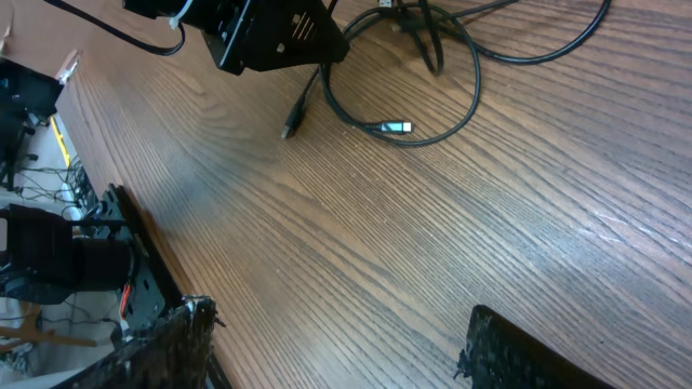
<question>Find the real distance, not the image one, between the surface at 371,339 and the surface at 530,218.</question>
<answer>15.8 centimetres.</answer>
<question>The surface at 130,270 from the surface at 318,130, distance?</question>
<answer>29.4 centimetres.</answer>
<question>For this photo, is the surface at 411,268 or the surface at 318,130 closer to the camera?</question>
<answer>The surface at 411,268.</answer>
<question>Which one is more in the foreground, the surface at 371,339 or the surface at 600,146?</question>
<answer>The surface at 600,146.</answer>
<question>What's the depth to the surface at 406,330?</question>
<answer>27.9 centimetres.</answer>
